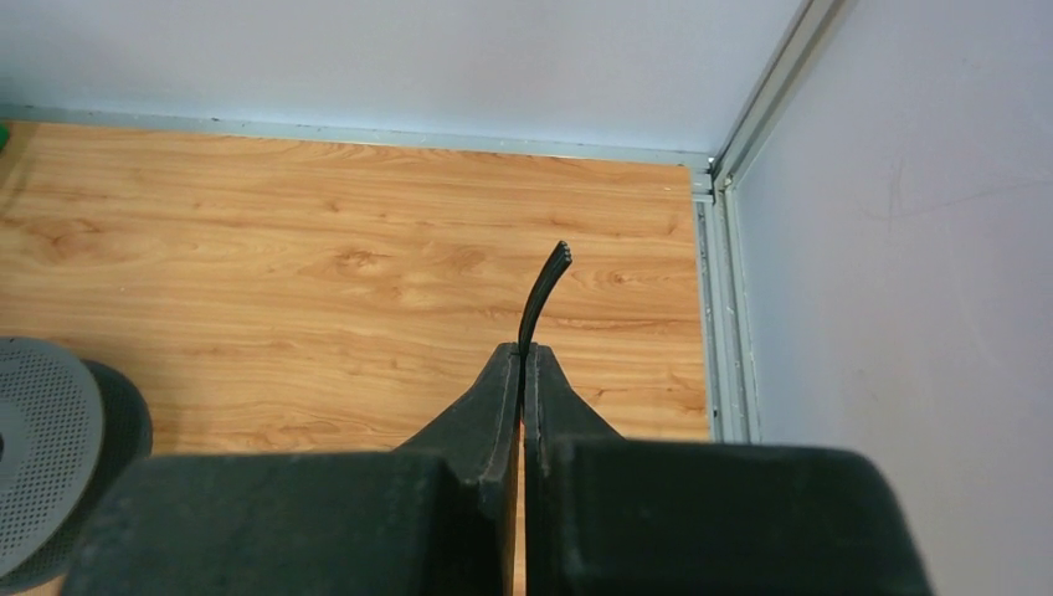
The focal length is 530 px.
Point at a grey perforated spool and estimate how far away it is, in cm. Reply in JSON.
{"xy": [49, 390], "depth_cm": 42.9}
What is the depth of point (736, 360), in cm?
54.7
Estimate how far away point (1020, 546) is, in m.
0.264
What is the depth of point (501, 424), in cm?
9.0
